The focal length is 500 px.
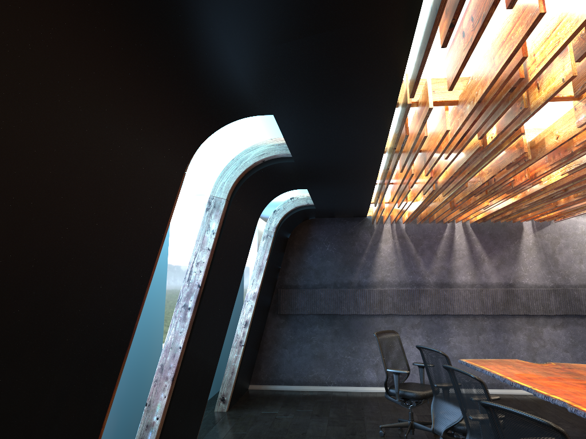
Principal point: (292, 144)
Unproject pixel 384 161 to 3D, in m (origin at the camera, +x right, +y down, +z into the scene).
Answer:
(0.93, 0.18, 5.14)

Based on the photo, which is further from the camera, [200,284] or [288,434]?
[288,434]

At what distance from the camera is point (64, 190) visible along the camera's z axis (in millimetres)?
2261

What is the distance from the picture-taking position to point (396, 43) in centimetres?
259

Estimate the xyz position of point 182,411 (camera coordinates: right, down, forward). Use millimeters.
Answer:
(-1105, 2687, 5034)

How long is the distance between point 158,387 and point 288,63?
11.1 ft

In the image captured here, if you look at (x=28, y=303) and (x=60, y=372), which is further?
(x=60, y=372)

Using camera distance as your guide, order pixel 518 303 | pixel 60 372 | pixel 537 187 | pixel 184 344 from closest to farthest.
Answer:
pixel 60 372 → pixel 184 344 → pixel 537 187 → pixel 518 303

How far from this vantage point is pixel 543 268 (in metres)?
9.06

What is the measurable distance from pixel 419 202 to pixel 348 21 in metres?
5.20

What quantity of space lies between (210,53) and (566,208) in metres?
7.06

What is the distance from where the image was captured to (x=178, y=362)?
15.1ft

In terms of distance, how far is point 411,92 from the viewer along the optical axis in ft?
9.58

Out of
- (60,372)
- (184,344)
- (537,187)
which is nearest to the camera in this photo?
(60,372)

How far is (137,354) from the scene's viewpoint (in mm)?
5553

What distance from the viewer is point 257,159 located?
16.5 ft

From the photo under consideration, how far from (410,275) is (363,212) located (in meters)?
1.55

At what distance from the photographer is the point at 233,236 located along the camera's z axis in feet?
17.9

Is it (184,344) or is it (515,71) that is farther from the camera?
(184,344)

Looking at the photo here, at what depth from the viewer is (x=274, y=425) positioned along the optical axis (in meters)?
6.72

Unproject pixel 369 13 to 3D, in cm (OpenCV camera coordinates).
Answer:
(35, -60, 230)

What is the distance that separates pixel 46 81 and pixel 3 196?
47 centimetres

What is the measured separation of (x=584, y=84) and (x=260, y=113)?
80.8 inches
